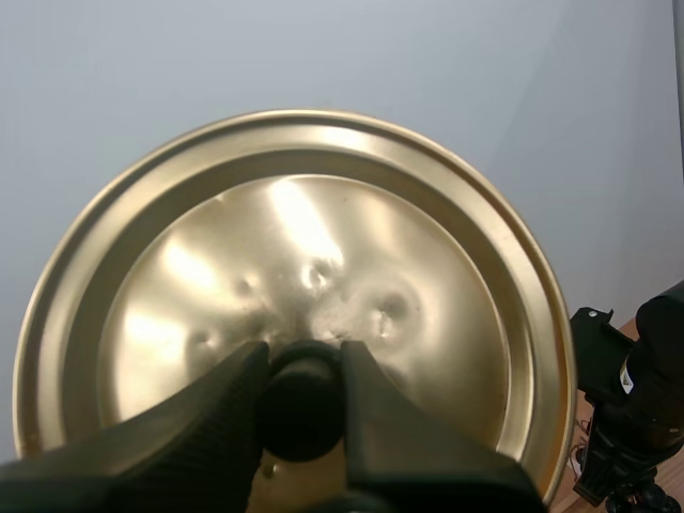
As the crow flies, the round golden metal lid seen at (x=320, y=245) to the spot at (x=622, y=84) is 59.3 centimeters.
The spot at (x=215, y=312) sits 13.8 centimeters from the camera.
From the look of it, the round golden metal lid seen at (x=320, y=245) is 13.9 centimeters from the camera.
